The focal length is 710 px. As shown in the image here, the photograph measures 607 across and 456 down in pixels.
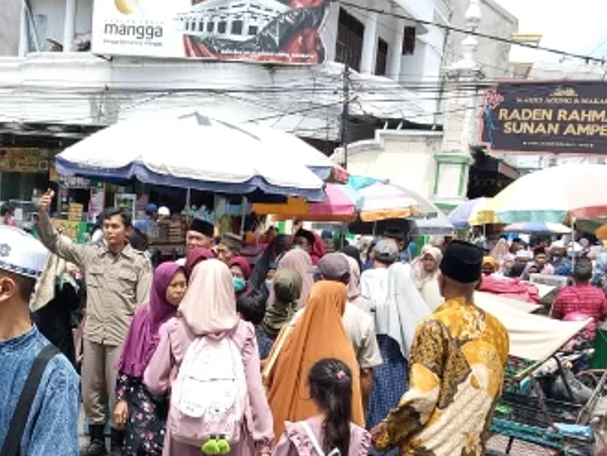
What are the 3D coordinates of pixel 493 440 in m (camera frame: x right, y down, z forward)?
(1.12, 1.27, 4.31)

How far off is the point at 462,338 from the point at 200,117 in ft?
13.3

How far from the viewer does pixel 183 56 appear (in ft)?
54.3

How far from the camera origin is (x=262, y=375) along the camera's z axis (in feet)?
12.3

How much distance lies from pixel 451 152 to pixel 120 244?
12087 millimetres

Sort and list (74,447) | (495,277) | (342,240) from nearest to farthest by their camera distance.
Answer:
(74,447) → (495,277) → (342,240)

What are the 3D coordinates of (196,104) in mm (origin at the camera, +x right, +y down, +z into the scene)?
(-2540, -2916, 16672)

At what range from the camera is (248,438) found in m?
3.33

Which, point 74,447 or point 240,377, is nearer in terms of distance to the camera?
point 74,447

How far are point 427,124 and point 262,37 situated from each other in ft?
14.9

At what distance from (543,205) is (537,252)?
431 inches

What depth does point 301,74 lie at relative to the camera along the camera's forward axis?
1639 centimetres

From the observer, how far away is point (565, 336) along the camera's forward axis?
4413 mm

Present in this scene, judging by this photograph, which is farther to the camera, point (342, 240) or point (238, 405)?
point (342, 240)

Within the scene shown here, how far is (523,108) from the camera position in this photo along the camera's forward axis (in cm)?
1597

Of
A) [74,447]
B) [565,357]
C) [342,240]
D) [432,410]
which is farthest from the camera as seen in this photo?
[342,240]

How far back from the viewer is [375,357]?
410cm

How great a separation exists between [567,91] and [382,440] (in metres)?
13.9

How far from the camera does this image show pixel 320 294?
3.58 meters

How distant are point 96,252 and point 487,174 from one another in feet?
48.4

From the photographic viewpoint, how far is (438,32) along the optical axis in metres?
22.0

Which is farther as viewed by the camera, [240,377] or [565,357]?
[565,357]

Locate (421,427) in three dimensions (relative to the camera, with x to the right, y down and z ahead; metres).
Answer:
(0.51, 0.87, 3.12)
